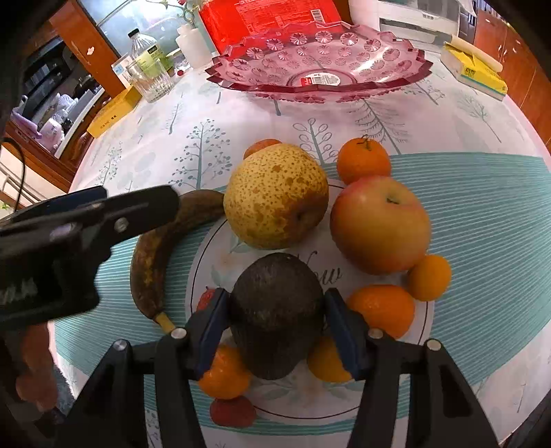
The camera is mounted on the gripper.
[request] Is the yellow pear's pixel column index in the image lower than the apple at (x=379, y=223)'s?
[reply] yes
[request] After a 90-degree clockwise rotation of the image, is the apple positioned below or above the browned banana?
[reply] below
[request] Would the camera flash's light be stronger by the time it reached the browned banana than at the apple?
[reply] no
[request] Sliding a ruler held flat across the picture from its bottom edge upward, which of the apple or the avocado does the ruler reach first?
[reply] the avocado
